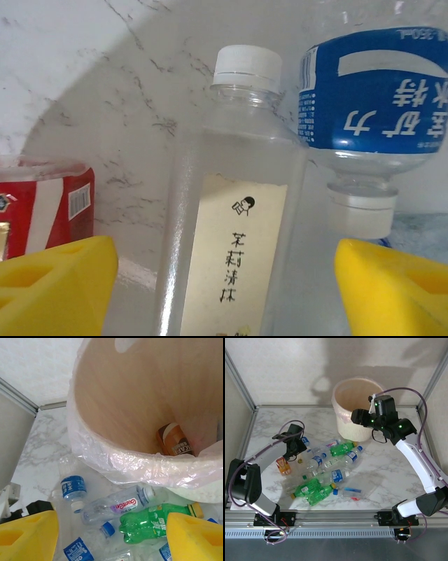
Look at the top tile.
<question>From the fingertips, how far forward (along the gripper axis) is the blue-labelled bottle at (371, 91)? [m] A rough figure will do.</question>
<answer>0.04 m</answer>
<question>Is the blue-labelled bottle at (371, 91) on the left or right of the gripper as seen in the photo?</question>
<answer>Right</answer>
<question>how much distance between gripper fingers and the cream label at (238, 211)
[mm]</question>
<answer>17 mm</answer>
